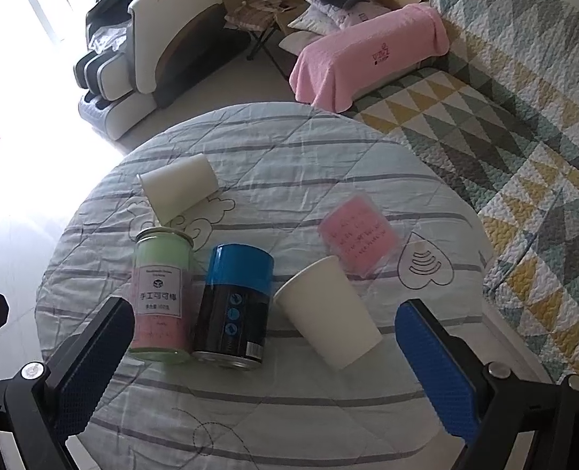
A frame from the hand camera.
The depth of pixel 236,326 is 27.4 centimeters.
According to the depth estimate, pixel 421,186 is 38.8 centimeters from the camera.
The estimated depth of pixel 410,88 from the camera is 98.8 centimeters.
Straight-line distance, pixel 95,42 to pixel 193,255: 196.6 centimeters.
